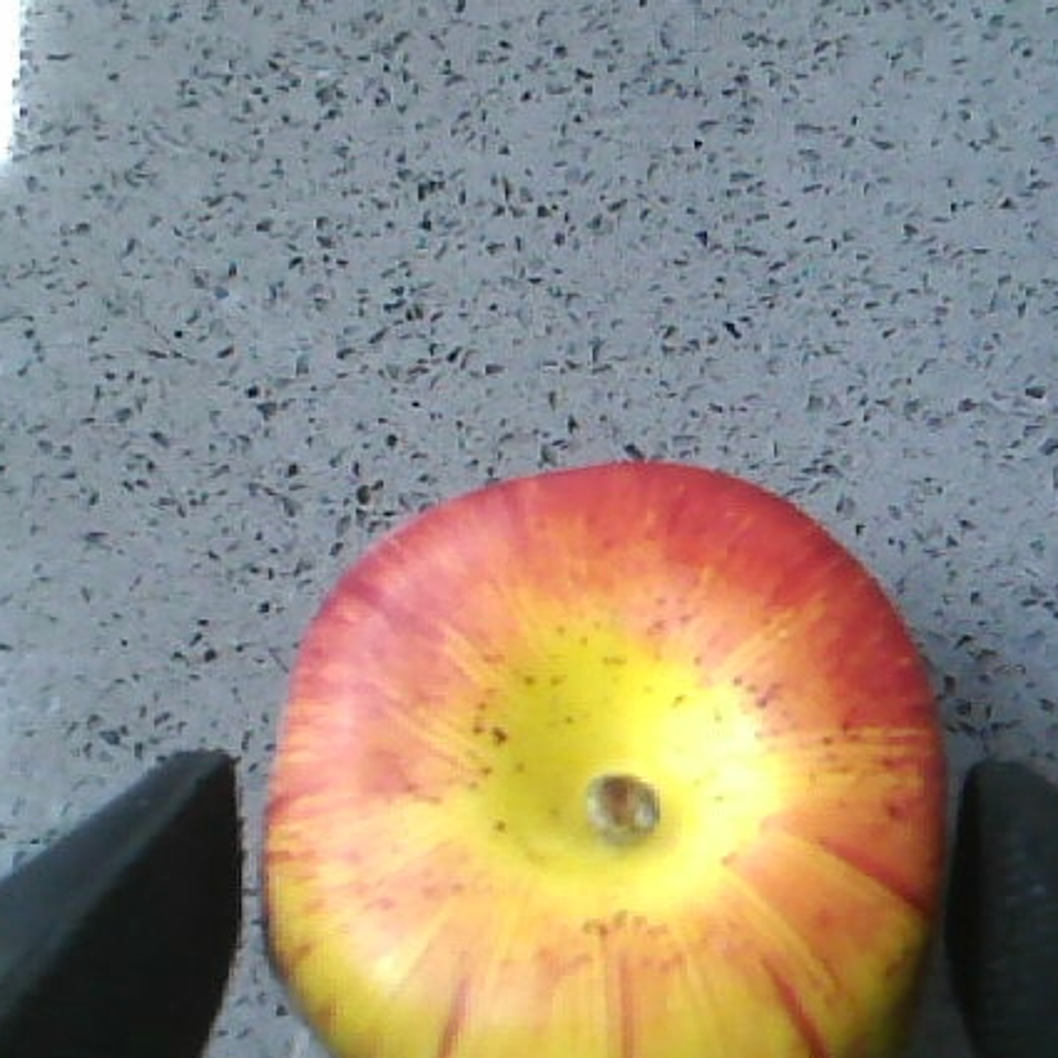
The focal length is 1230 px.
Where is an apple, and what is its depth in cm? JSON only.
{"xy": [603, 825], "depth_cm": 10.3}
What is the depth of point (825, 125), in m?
0.206
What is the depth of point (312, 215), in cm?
19.8
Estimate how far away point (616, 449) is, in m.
0.185
